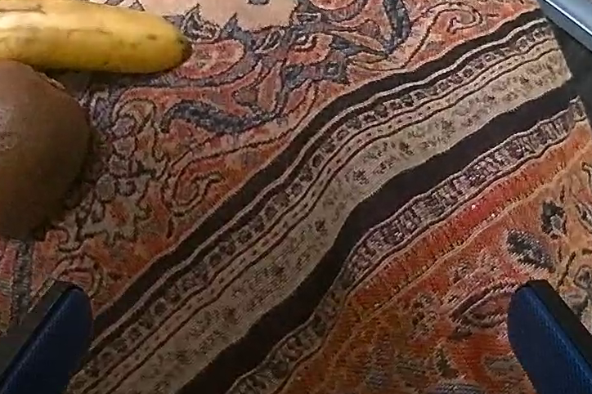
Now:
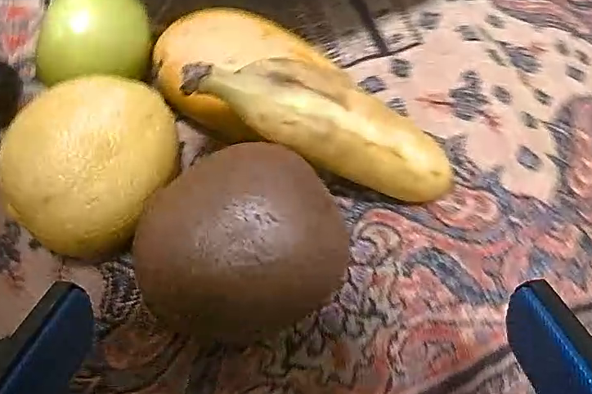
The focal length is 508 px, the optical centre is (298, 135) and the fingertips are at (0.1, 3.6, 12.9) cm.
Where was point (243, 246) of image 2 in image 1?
out of view
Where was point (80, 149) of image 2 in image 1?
out of view
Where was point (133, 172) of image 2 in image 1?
out of view
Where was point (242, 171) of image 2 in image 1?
out of view
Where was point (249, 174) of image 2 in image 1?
out of view
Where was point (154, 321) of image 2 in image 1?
out of view
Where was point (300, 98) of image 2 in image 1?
[3, 19]
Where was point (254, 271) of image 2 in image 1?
out of view
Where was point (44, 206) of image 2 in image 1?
out of view
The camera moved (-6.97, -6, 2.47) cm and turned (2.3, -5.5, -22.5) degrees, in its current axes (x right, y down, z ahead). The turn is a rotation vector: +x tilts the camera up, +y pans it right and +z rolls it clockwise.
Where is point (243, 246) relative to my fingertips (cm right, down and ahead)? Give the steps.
In image 1: out of view, so can't triangulate
Estimated depth ≈ 12.7 cm
Right of the camera = (x - centre x) × depth / focal length = (243 - 298) × 12.7 / 508 = -1.4 cm
Down from the camera = (y - centre y) × depth / focal length = (246 - 135) × 12.7 / 508 = 2.8 cm
Offset = (right, down, depth) - fingertips = (-1.4, 2.8, 12.7) - (0.1, 3.6, 12.9) = (-1.5, -0.8, -0.2) cm
Would closing now pinch that exact spot? yes
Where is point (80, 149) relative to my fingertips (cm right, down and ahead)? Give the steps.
In image 1: out of view, so can't triangulate
Estimated depth ≈ 12.9 cm
Right of the camera ≈ -5.9 cm
Down from the camera ≈ 0.4 cm
Offset = (right, down, depth) - fingertips = (-5.9, 0.4, 12.9) - (0.1, 3.6, 12.9) = (-6.0, -3.2, 0.0) cm
Would closing now pinch that exact spot? no
